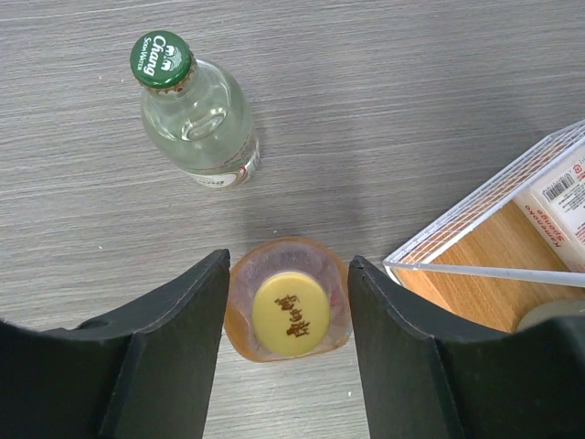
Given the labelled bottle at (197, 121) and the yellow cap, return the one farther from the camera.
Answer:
labelled bottle
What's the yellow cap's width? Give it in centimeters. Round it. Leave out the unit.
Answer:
3
